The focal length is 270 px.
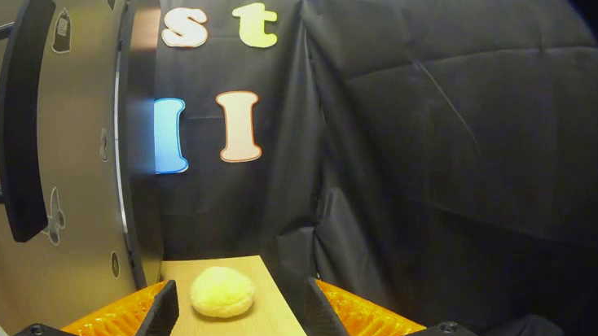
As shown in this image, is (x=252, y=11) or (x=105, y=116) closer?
(x=105, y=116)

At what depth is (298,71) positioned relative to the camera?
1.035m

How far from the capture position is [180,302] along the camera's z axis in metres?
0.537

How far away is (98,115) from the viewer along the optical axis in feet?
0.795

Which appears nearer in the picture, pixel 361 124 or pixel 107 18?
pixel 107 18

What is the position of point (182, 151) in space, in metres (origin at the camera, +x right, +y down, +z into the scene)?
(-0.411, -0.068, 0.851)

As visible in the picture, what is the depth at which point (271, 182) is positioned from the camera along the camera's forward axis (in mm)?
1017

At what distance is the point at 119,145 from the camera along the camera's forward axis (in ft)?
1.077

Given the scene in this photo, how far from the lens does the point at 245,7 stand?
3.084 ft

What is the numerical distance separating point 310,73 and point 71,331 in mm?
1129

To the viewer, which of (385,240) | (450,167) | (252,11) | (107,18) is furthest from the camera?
(252,11)

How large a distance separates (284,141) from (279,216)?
0.337 meters

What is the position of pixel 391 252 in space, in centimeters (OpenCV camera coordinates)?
(29.7, 28.6, 73.1)

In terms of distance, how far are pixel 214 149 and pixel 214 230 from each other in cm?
35.2

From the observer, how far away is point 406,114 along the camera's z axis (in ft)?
2.037

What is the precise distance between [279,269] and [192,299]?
0.556 metres

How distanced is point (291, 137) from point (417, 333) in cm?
98.1

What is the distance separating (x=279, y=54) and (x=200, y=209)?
79.2 cm

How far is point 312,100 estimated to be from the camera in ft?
3.418

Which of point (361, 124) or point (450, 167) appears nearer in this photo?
point (450, 167)

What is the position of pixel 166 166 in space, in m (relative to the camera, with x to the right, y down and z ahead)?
(-0.447, -0.008, 0.801)

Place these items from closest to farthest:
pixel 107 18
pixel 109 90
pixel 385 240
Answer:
1. pixel 107 18
2. pixel 109 90
3. pixel 385 240

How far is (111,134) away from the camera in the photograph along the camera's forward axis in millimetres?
304
